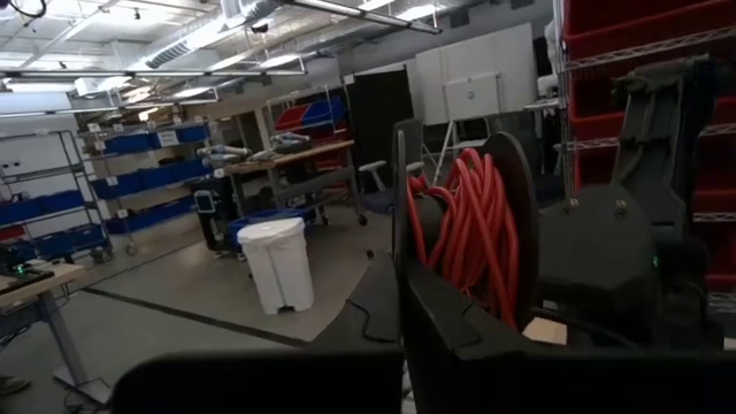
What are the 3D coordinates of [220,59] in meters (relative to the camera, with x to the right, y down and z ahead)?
(-2.362, -2.376, 5.819)

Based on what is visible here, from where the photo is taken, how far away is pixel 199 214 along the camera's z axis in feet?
12.70

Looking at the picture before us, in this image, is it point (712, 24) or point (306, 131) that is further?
point (306, 131)

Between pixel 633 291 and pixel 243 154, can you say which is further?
pixel 243 154

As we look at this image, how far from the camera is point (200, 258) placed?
13.654 feet

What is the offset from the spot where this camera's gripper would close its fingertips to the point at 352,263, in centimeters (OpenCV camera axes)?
(-16.5, 44.6, 311.9)

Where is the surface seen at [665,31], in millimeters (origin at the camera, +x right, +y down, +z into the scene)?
(1058, -641, 1321)

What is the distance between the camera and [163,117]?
5.72 meters

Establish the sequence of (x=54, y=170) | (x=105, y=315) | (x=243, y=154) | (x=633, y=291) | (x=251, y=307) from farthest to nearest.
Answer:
(x=54, y=170), (x=243, y=154), (x=105, y=315), (x=251, y=307), (x=633, y=291)

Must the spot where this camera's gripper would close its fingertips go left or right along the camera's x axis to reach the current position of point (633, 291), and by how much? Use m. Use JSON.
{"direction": "right", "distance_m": 0.120}

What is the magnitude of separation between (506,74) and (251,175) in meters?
3.23

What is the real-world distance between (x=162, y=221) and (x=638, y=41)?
5.31 meters

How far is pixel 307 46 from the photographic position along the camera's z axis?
5681 mm

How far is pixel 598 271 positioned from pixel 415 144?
2.91 m

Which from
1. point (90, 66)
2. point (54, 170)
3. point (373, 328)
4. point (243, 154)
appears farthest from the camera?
point (90, 66)

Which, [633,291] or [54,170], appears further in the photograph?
[54,170]

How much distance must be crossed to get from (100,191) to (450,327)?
5.72m

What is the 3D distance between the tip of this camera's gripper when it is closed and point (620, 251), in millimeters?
143

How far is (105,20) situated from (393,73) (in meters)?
3.61

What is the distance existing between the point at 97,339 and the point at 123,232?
258.8 cm

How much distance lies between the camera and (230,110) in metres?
6.16

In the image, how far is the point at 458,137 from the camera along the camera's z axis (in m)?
5.10

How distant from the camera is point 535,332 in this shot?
64.0 cm

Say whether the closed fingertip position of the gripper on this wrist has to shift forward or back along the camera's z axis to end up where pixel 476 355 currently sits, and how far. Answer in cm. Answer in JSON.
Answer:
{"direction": "back", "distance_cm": 5.5}

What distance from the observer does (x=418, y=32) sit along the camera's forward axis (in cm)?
543.9

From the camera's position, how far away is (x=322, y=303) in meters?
2.64

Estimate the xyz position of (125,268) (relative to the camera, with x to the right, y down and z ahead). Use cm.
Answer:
(-283.9, 67.7, 428.4)
